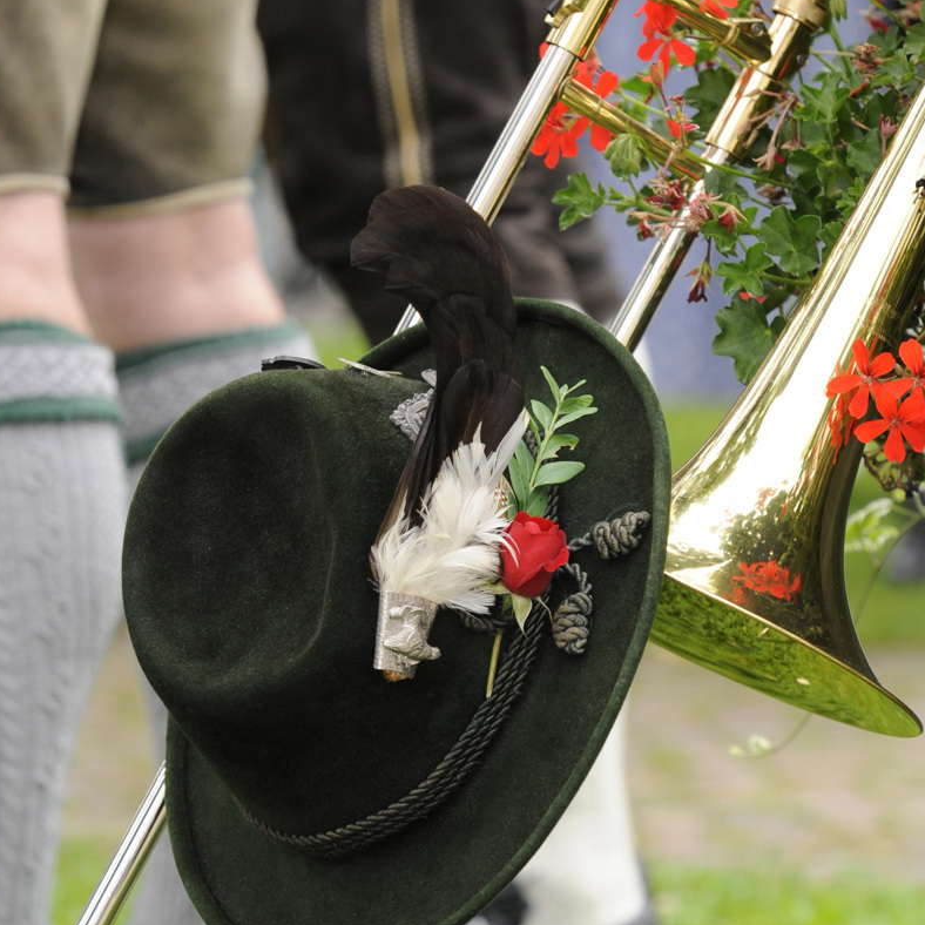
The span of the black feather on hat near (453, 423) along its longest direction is 0.6 feet.
